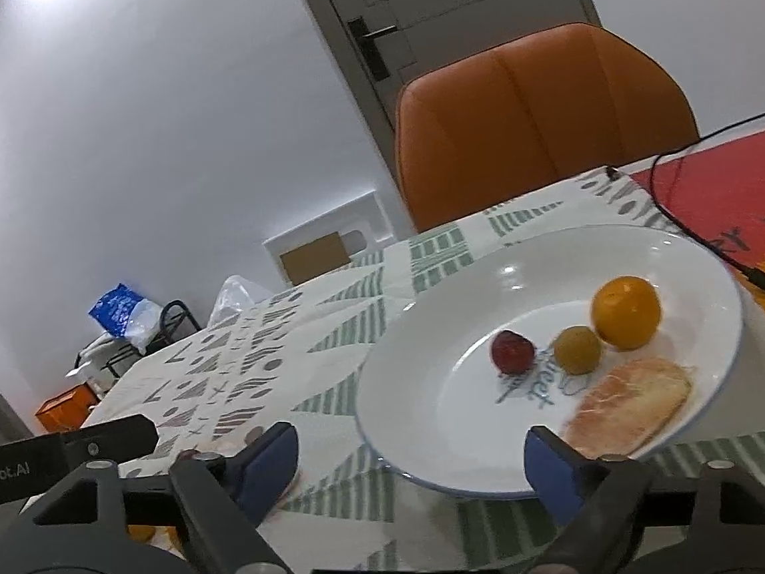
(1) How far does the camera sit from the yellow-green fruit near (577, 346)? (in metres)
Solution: The camera is 0.237 metres from the yellow-green fruit near (577, 346).
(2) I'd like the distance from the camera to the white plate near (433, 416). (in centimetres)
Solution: The camera is 26.4 centimetres from the white plate near (433, 416).
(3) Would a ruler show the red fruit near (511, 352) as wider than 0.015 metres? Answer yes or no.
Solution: Yes.
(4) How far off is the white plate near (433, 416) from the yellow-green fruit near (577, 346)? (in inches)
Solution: approx 3.4 inches
